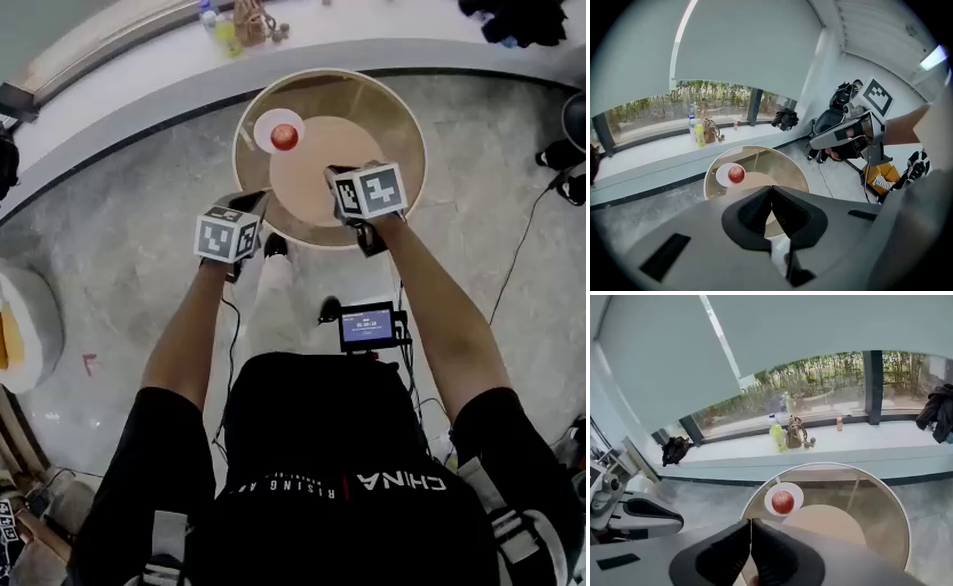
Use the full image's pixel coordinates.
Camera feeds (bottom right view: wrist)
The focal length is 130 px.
### camera to the apple @ (783,501) distance pls
A. 41.0 cm B. 73.3 cm
A. 41.0 cm

### Depth reading at the spot at (746,457)?
A. 42.8 cm B. 92.4 cm C. 62.9 cm D. 135.9 cm
B. 92.4 cm

### Camera distance of the spot at (809,428)?
A. 100.1 cm B. 51.1 cm
A. 100.1 cm

### Now find how far the apple @ (783,501) is from the spot at (683,360).
A. 113.7 cm B. 198.9 cm C. 609.0 cm D. 348.1 cm
A. 113.7 cm

### Given the spot at (843,413) and the spot at (648,447), return the one farther from the camera.
A. the spot at (648,447) B. the spot at (843,413)
A. the spot at (648,447)

### Tell me the distance from the camera to the spot at (762,494).
A. 76.8 cm B. 110.5 cm C. 53.3 cm
C. 53.3 cm

### How far from the camera would you say the spot at (758,437) is?
A. 57.0 cm B. 109.7 cm
B. 109.7 cm

